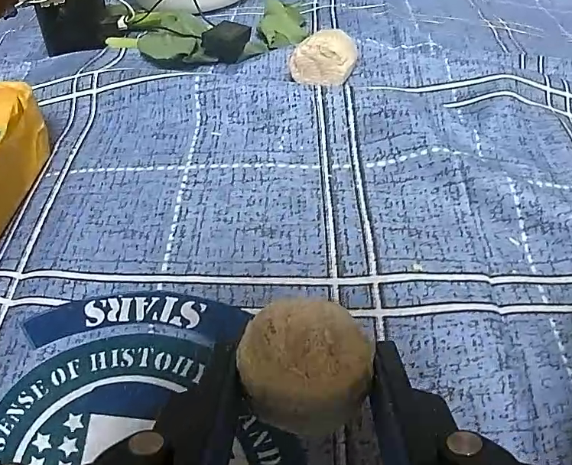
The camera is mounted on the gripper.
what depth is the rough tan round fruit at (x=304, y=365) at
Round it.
10 centimeters
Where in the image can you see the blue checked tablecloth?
(x=502, y=173)
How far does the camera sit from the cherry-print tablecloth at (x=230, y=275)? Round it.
not in this picture
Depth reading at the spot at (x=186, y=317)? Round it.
17 centimeters
